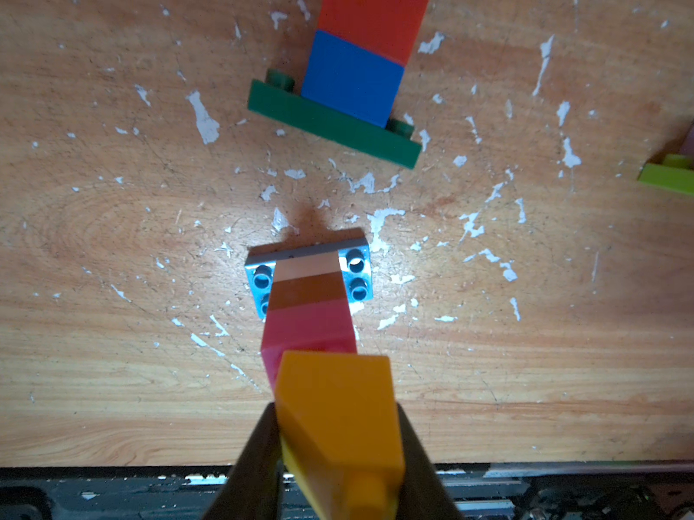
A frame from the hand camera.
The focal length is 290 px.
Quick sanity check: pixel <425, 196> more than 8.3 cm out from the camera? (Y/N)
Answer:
Y.
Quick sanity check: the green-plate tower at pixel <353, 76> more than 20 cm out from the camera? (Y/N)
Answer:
N.
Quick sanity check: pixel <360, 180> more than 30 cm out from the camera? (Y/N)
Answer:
N.
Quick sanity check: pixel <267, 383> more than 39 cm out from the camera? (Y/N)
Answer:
N.
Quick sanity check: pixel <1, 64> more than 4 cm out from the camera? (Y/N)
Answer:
Y.
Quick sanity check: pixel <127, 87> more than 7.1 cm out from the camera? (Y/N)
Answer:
Y.
